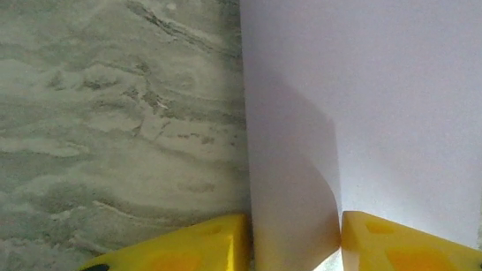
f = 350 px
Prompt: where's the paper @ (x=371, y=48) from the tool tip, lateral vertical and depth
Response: right by 23 mm; up by 42 mm; forward by 30 mm

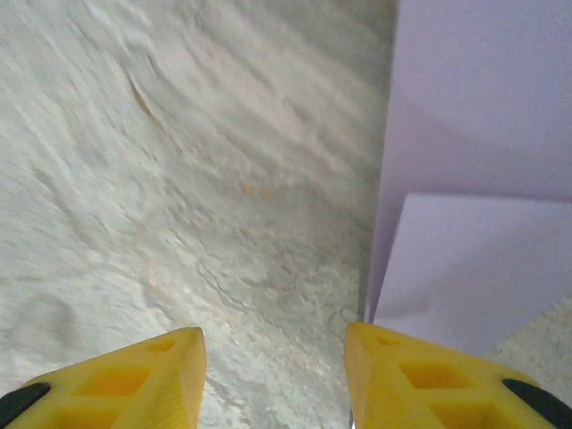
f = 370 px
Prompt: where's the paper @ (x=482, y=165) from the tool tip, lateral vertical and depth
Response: right by 72 mm; up by 30 mm; forward by 50 mm

